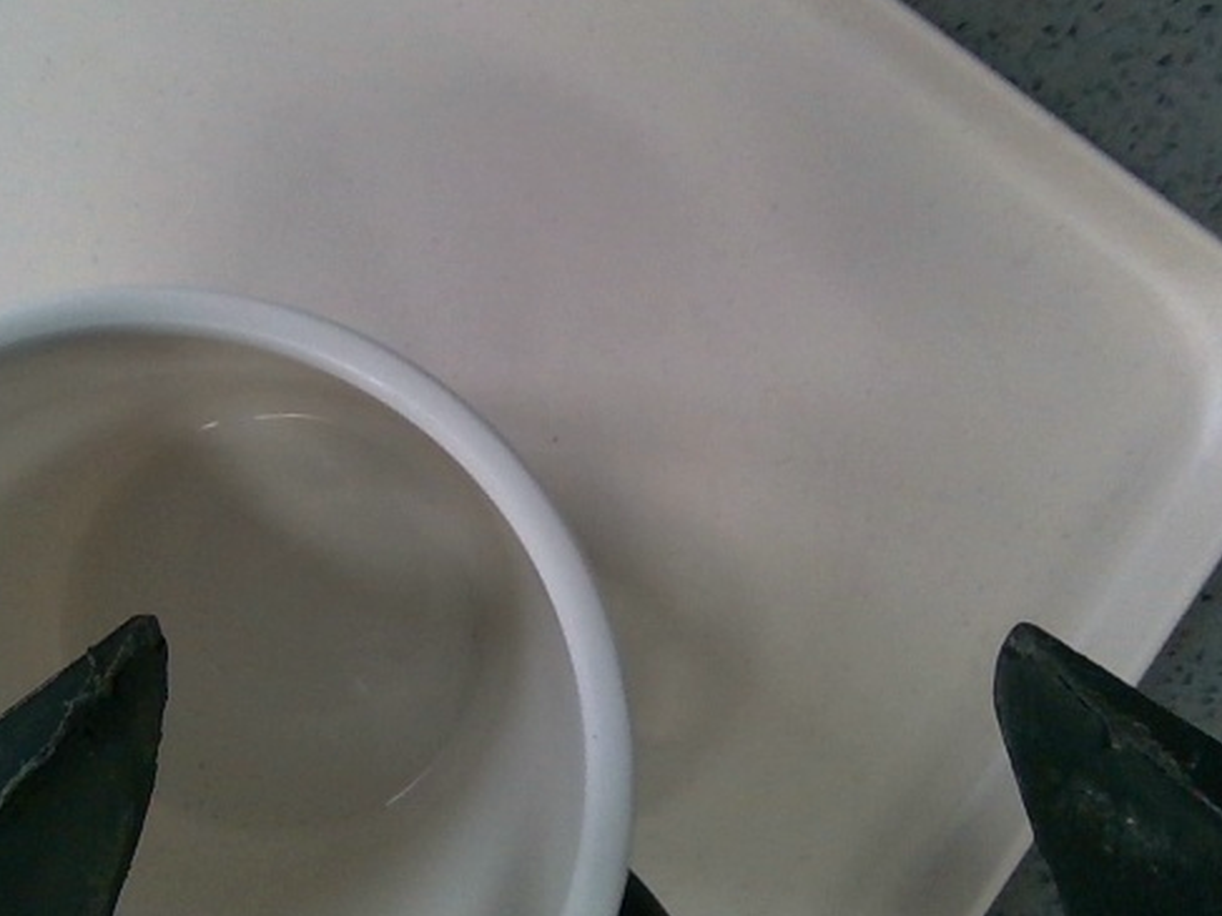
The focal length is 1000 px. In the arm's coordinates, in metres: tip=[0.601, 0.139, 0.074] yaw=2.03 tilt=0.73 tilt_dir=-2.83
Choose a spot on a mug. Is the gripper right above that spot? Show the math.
Mug: pixel (390, 816)
Going straight down, the gripper lands at: (578, 650)
Gap right in the picture ≈ -0.014 m
Gap up in the picture ≈ -0.031 m
Picture right, in the arm's axes = (cos(yaw), sin(yaw)) = (cos(2.03), sin(2.03)) = (-0.443, 0.896)
Picture up, in the arm's axes = (-sin(yaw), cos(yaw)) = (-0.896, -0.443)
Move = gap right · picture right + gap up · picture up = -0.014 · (-0.443, 0.896) + (-0.031) · (-0.896, -0.443) = (0.034, 0.001) m
Target = tip + move = (0.601, 0.139) + (0.034, 0.001) = (0.635, 0.140) m
Length of the move = √(0.034² + 0.001²) = 0.034 m
Lined up (within 0.02 m)? 0.034 ≥ 0.02, so no
